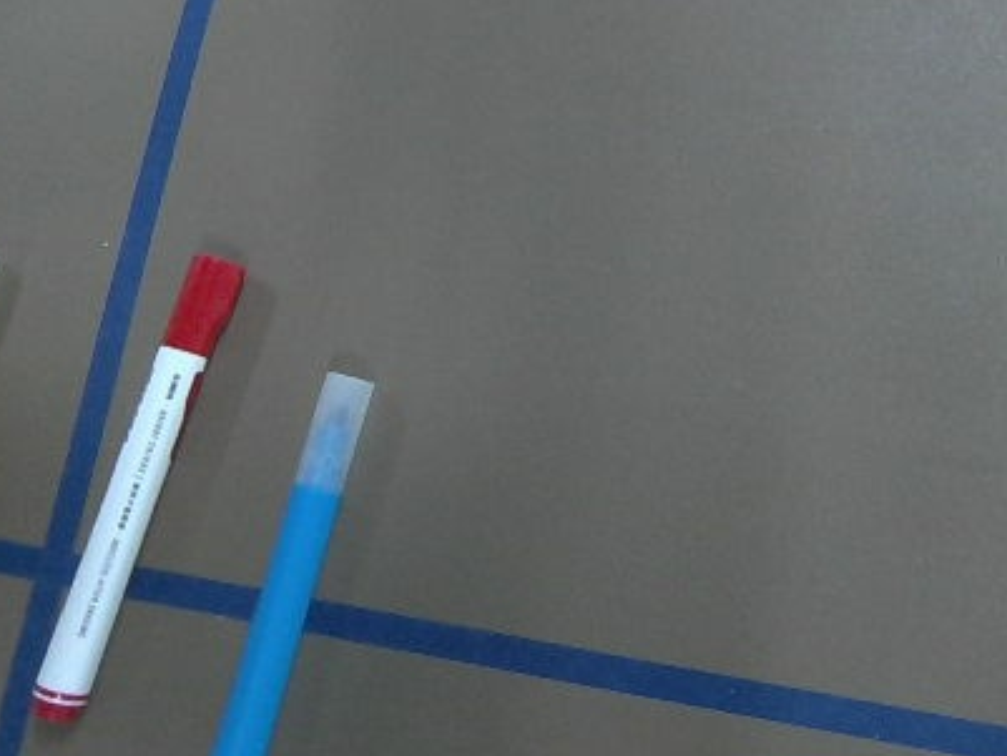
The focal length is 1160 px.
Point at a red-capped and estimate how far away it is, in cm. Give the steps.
Position in the image: (212, 285)
Edges: (188, 350), (222, 258)
Apparent size = sqrt((222 - 188)**2 + (350 - 258)**2) = 98 px
Physical size ~ 3.1 cm
Depth = focal length * physical size / apparent size = 1160 * 3.1 / 98 = 36.7 cm
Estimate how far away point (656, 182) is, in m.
0.377
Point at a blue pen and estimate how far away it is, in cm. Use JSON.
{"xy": [239, 752], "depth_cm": 33.4}
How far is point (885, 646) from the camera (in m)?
0.336
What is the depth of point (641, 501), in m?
0.353
